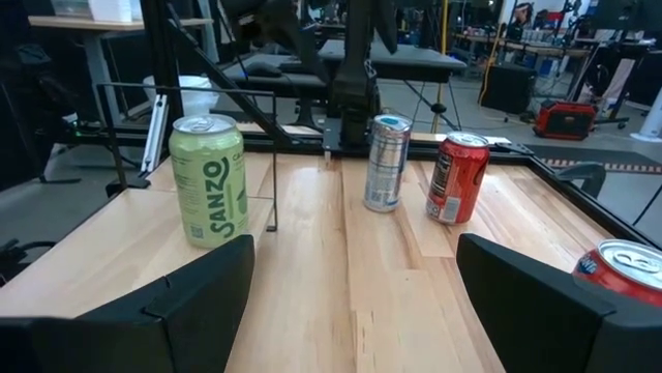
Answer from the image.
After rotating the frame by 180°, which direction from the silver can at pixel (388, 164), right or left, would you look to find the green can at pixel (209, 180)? Right
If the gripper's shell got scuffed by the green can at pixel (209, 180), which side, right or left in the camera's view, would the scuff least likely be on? Right
